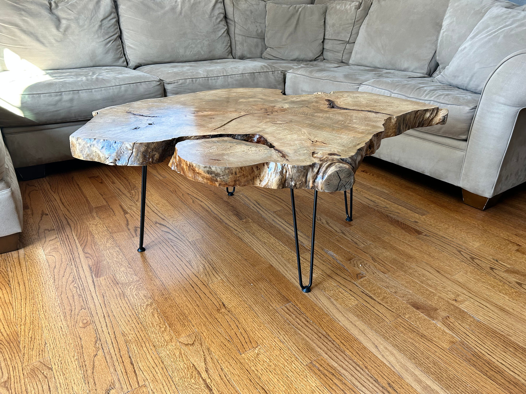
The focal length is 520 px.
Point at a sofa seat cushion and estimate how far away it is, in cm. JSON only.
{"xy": [215, 75], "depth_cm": 272.8}
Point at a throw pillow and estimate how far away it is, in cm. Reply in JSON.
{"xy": [294, 32], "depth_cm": 325.7}
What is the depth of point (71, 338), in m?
1.52
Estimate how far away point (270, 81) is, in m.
2.90
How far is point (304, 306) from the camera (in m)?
1.63
